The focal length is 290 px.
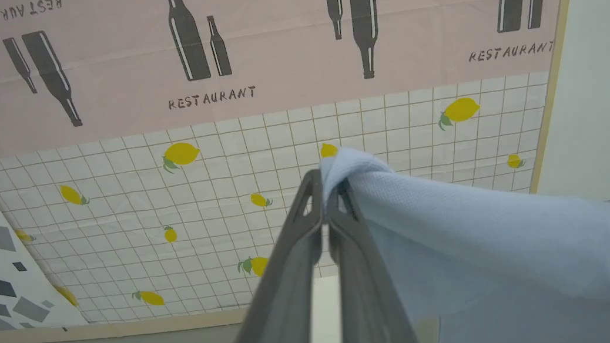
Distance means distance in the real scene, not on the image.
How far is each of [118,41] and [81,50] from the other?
7.2 centimetres

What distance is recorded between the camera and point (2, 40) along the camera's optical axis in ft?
1.613

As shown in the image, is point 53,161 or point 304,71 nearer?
point 304,71

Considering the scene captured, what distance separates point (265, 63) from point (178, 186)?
1.092 feet

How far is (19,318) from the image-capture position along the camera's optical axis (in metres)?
0.842

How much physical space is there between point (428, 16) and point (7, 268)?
1.170m

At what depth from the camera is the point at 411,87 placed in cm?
55.4

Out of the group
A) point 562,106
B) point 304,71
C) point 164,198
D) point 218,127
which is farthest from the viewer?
point 562,106

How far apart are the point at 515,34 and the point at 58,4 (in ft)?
2.723

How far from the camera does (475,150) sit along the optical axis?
2.033 ft

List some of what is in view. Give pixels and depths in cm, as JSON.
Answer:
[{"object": "pink bottle-print wallpaper", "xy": [273, 33], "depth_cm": 50.4}]

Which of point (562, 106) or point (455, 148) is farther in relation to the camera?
point (562, 106)

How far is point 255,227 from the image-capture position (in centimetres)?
70.1

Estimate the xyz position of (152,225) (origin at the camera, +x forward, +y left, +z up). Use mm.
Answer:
(691, 362, -127)

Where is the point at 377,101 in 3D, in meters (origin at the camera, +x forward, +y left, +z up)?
(0.566, -0.146, 0.141)

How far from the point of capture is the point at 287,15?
491 millimetres

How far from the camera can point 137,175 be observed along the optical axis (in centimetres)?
62.8

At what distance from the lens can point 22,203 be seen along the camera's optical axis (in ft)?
2.145
